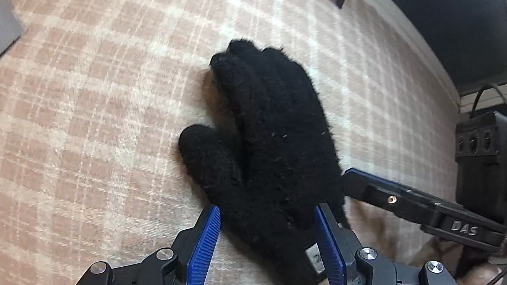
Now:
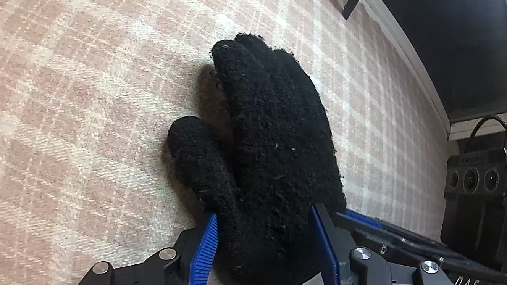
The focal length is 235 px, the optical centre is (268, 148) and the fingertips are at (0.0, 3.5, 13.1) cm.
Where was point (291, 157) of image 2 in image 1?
[283, 143]
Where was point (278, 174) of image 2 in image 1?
[276, 157]
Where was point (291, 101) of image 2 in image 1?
[280, 97]
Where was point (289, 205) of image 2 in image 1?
[288, 181]
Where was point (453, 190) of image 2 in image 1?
[461, 154]
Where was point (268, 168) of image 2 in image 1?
[268, 153]
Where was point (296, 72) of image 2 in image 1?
[285, 70]
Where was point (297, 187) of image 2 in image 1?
[291, 166]
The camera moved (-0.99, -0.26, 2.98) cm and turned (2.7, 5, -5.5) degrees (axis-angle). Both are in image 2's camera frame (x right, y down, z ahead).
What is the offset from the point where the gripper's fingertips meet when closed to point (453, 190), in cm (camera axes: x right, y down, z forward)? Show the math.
Same point in image 1: (461, 154)
Lens distortion: too large to triangulate
Depth ≈ 15.5 cm
Right of the camera ≈ 16.2 cm
Down from the camera ≈ 3.7 cm
From the fingertips = (right, down, depth) - fingertips = (16.2, 3.7, 15.5) - (0.0, 3.5, 13.1) = (16.2, 0.2, 2.4) cm
Would the fingertips close on that exact spot? no
